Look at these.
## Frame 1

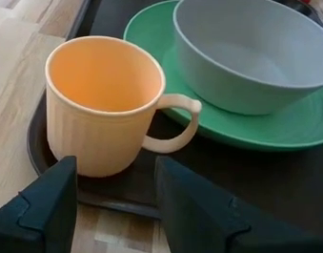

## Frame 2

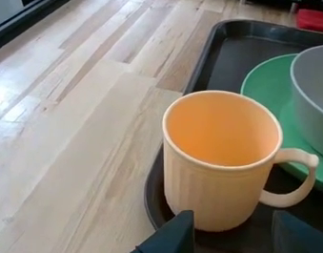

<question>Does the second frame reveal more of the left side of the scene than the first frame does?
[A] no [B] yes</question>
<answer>B</answer>
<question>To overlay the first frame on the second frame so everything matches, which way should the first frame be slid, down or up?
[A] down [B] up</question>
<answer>A</answer>
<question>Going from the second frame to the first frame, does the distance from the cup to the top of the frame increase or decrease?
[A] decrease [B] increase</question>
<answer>A</answer>
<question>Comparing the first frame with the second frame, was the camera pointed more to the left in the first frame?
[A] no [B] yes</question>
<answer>A</answer>
